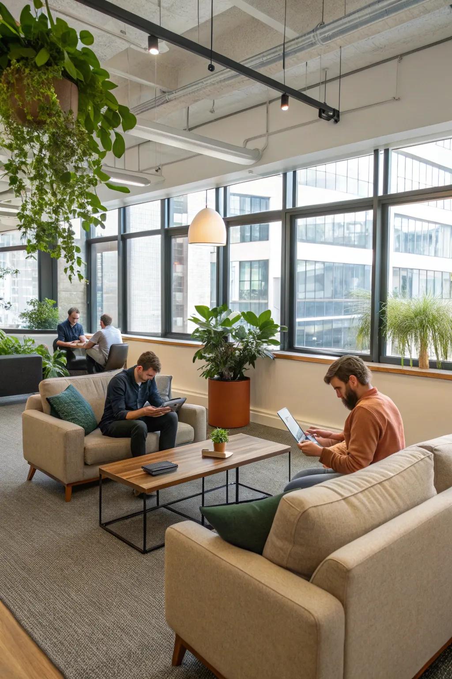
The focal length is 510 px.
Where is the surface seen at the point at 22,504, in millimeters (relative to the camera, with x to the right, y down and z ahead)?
(-1445, 1169, 3650)

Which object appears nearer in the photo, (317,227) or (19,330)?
(317,227)

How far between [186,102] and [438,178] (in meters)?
2.41

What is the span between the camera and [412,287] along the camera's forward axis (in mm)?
4949

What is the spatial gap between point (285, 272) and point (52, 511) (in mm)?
3716

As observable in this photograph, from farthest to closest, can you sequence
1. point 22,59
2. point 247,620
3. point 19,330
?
point 19,330 > point 247,620 > point 22,59

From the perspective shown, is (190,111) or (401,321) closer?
(401,321)

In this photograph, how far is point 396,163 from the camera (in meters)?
4.99

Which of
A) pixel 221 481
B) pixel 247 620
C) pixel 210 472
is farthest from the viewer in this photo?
pixel 221 481

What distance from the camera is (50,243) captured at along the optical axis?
1.68 meters

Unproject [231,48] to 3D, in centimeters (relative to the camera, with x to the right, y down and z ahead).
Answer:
(4, -256, 453)

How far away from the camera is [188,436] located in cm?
425

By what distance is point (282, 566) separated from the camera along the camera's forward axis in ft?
5.41

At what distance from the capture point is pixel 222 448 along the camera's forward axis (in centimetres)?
349

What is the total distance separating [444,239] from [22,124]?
418cm

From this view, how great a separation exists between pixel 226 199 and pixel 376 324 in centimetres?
281

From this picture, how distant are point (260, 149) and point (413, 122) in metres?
1.75

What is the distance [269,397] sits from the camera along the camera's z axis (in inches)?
237

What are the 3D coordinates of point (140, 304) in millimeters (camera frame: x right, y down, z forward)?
(-1407, -575, 8414)

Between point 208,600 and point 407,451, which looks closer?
point 208,600

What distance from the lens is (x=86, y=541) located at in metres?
3.10

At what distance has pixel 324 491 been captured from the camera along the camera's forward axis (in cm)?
173

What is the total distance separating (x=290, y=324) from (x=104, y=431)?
2905mm
